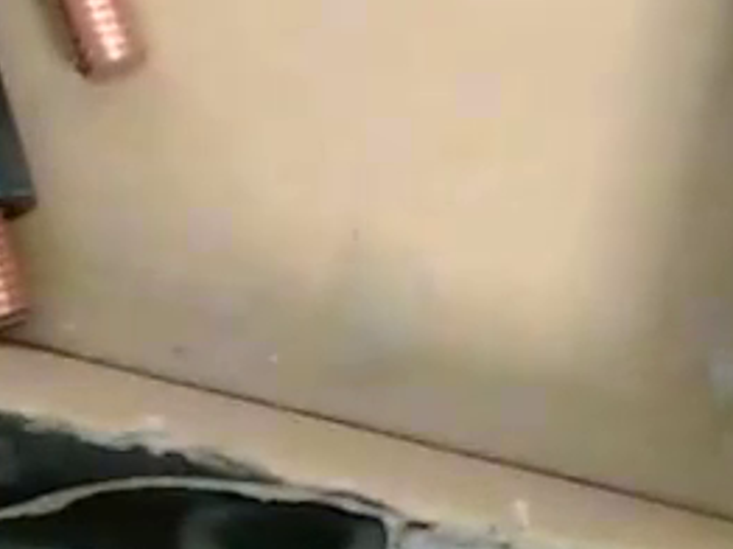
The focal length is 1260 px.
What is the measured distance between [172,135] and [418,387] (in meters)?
0.045

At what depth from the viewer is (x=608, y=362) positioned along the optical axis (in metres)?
0.160

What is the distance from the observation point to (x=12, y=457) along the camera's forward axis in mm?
162

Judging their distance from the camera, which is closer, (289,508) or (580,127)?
(289,508)

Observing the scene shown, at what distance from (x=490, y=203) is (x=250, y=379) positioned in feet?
0.125

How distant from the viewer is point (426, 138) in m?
0.163

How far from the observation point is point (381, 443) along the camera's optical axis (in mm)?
145

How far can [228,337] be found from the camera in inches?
6.38

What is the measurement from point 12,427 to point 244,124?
49 millimetres

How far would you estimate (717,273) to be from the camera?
0.527 ft

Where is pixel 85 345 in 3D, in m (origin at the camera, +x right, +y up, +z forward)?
(-0.036, -0.009, 0.162)

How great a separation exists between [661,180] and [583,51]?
1.9cm

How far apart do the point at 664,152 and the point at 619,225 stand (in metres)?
0.011

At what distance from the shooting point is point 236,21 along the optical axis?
0.539 feet

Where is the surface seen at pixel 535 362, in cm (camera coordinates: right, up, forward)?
(2.2, -1.1, 16.1)

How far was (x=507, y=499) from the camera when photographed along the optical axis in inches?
4.77

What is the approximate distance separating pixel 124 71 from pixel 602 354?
7.1 centimetres

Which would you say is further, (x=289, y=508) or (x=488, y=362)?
(x=488, y=362)

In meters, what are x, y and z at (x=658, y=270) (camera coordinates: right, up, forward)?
(0.037, 0.000, 0.161)

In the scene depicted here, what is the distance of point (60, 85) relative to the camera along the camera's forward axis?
0.164m
